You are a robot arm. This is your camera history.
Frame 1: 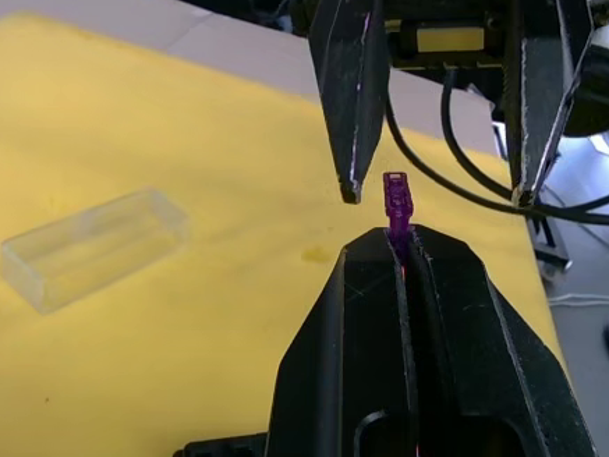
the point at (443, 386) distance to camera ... 61 mm
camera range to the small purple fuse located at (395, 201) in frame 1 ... 93 mm
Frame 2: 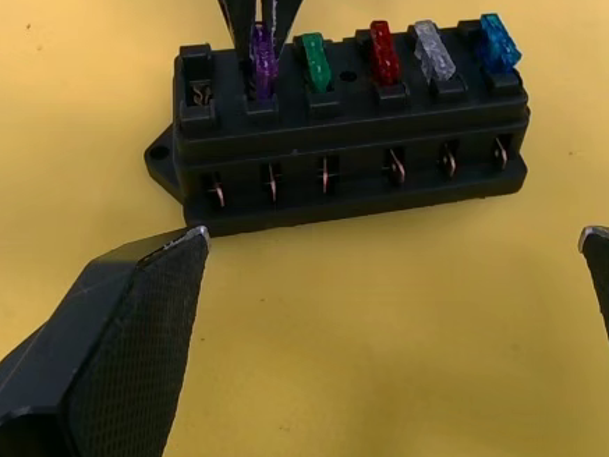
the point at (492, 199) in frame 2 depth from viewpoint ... 161 mm
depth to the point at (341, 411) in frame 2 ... 125 mm
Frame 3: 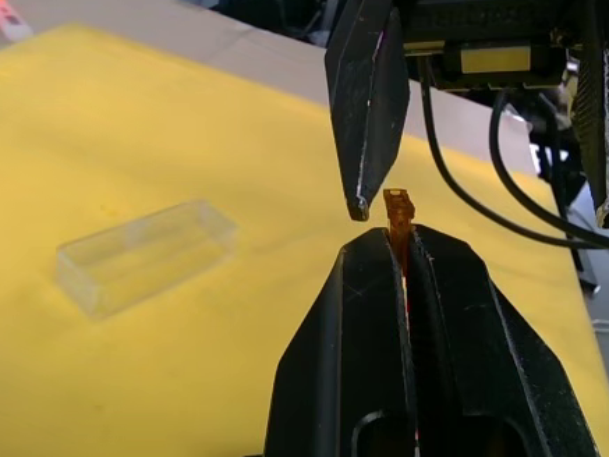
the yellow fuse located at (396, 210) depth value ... 98 mm
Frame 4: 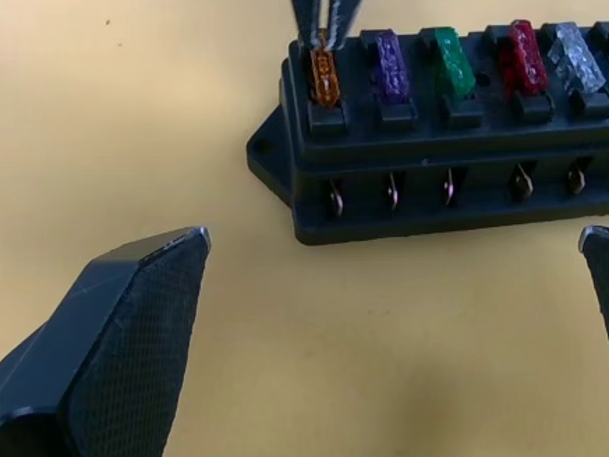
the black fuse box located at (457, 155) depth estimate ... 122 mm
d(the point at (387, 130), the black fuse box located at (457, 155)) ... 18 mm
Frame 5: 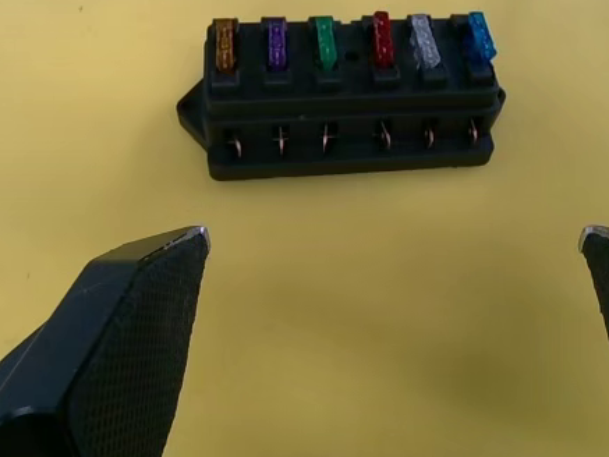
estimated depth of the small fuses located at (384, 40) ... 161 mm
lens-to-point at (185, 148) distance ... 188 mm
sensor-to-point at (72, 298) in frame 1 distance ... 285 mm
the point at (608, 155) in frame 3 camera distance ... 93 mm
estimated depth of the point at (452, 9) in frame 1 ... 141 mm
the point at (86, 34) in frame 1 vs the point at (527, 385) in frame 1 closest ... the point at (527, 385) in frame 1
